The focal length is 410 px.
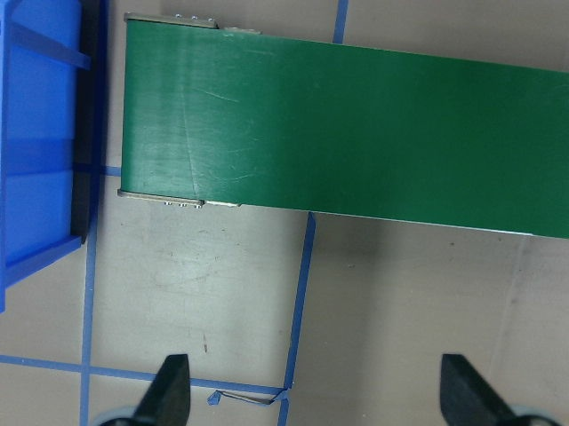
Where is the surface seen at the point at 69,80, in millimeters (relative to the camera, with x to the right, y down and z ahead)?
(-213, -132, 403)

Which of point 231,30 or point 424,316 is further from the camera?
point 424,316

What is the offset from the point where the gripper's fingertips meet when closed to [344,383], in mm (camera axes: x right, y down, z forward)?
(56, 145, 332)

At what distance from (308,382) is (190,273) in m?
0.190

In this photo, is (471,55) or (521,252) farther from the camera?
(521,252)

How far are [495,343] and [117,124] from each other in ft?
1.619

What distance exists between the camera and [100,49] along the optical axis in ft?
1.384

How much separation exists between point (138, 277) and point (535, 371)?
481mm

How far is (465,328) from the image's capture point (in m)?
0.480

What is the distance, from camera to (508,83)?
1.205 feet

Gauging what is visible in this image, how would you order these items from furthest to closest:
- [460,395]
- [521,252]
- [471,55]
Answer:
[521,252] > [471,55] > [460,395]

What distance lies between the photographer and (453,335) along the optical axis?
48.2cm

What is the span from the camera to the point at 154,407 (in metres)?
0.111

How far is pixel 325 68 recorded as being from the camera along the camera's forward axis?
14.27 inches

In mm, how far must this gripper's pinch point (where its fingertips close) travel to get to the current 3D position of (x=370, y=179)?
245

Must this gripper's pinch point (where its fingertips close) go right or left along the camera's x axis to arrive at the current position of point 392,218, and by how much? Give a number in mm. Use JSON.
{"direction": "right", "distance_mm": 86}

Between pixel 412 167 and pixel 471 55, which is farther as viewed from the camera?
pixel 471 55

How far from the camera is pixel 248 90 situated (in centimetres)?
36.5

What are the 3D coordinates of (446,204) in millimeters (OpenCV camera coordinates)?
(149, -9, 384)

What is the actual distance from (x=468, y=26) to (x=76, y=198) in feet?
1.484

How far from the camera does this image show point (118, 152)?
44.0 centimetres

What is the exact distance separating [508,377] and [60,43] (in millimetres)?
601

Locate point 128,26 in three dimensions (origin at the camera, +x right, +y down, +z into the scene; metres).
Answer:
(-0.136, -0.162, 0.353)

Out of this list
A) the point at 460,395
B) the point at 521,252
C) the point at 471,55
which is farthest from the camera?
the point at 521,252

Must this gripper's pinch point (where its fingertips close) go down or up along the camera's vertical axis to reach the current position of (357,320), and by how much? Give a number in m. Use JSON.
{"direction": "down", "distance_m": 0.066}

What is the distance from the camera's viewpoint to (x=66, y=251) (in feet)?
1.396

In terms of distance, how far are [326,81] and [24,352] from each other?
1.503 ft
